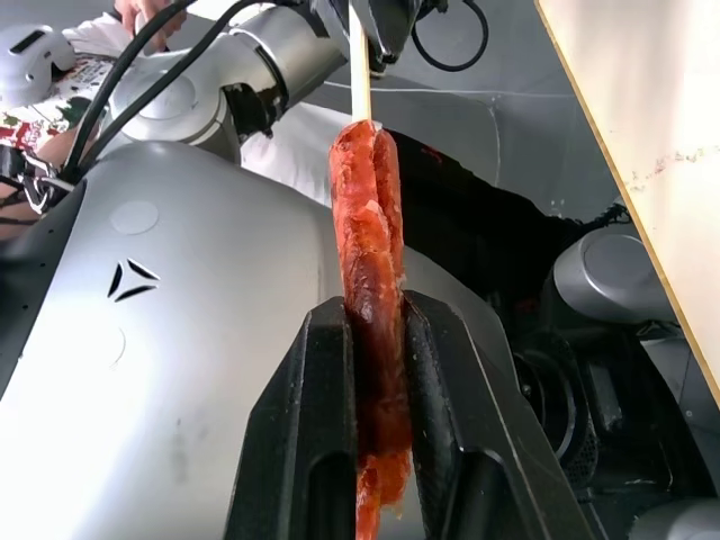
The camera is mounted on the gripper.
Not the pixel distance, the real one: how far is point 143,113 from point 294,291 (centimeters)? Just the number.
14.2

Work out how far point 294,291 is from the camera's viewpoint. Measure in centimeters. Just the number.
20.4

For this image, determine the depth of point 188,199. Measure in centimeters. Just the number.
21.1

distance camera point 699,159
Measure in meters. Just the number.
0.224

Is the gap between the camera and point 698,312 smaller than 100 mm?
No.

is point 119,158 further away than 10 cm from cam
Yes.

